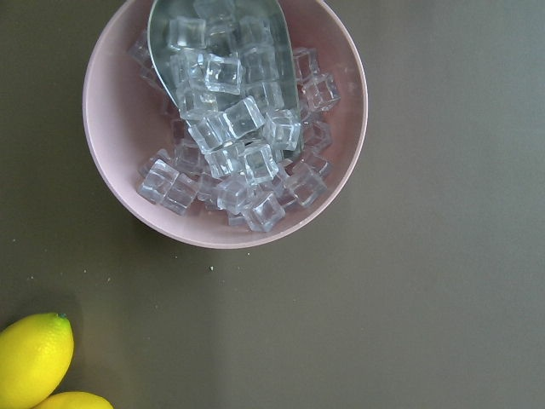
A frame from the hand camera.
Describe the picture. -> A pink bowl holding clear ice-like cubes and a metal scoop sits on a grey-brown surface, with two yellow lemons partly in view at the lower left.
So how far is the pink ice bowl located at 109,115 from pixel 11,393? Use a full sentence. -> The pink ice bowl located at 109,115 and pixel 11,393 are 238 mm apart.
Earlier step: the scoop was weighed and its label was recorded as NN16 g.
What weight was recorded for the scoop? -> The recorded weight was NN16 g.
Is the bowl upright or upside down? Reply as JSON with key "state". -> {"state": "upright"}
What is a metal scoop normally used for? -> It is used for picking up and moving loose items such as ice.
